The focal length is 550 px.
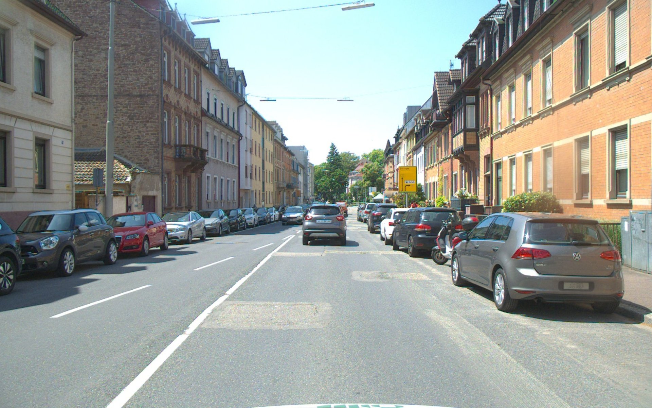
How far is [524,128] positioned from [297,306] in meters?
17.5

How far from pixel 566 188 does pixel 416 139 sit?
4904 cm

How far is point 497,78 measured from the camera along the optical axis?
90.4ft

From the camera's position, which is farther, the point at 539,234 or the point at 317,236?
the point at 317,236

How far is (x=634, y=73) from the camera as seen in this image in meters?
14.1

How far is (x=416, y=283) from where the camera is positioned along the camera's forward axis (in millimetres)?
11603

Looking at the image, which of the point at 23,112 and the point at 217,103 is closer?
the point at 23,112

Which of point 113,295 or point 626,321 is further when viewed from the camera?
point 113,295

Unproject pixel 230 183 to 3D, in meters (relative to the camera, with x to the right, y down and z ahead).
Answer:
(-9.46, -1.54, 51.49)

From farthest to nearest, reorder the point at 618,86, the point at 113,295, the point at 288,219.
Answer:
1. the point at 288,219
2. the point at 618,86
3. the point at 113,295

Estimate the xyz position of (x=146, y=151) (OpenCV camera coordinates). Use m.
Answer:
(-10.93, -2.78, 32.40)

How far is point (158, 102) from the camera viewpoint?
32.4 meters

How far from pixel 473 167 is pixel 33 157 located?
23967 mm

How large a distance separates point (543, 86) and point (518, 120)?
325cm

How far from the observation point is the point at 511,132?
25312 mm

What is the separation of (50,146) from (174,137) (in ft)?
48.1

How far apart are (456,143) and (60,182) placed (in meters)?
22.6

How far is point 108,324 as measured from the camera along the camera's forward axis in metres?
7.66

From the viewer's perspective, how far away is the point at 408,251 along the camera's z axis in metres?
20.0

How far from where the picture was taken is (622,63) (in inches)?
594

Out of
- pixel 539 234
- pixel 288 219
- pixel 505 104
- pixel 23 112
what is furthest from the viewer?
pixel 288 219

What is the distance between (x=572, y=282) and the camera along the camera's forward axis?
7.20 meters

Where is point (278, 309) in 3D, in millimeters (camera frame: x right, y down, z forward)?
(-813, 1606, 8512)
